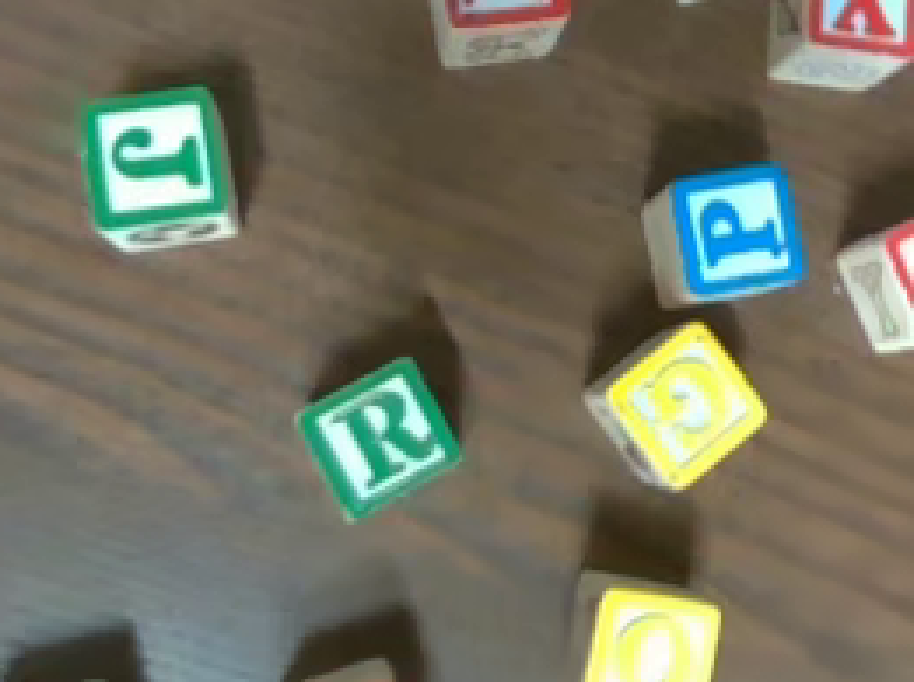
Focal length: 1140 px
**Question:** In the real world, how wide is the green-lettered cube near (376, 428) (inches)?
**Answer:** Approximately 1.1 inches.

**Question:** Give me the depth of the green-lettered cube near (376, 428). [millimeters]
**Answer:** Its depth is about 261 millimeters.

